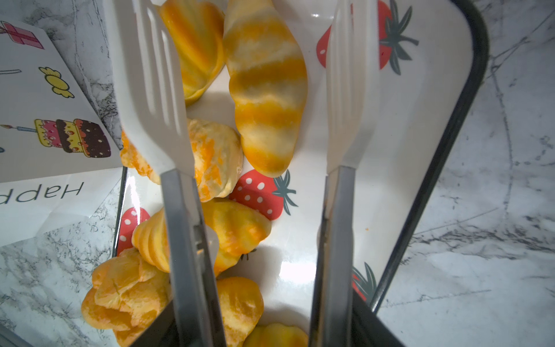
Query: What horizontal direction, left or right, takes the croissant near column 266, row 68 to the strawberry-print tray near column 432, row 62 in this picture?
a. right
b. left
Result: a. right
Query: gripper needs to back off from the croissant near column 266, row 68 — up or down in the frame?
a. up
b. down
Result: b. down
